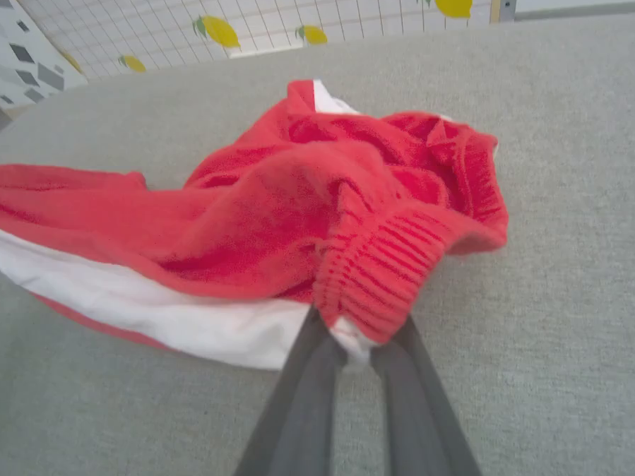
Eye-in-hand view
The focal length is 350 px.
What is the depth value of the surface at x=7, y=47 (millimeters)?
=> Approximately 1148 millimeters
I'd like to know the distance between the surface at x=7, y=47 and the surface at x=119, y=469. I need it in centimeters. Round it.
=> Approximately 150 centimeters
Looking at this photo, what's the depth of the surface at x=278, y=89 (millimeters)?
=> Approximately 346 millimeters
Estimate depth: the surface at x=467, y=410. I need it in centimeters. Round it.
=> Approximately 15 centimeters
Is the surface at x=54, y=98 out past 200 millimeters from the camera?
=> Yes
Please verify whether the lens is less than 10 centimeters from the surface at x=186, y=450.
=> No
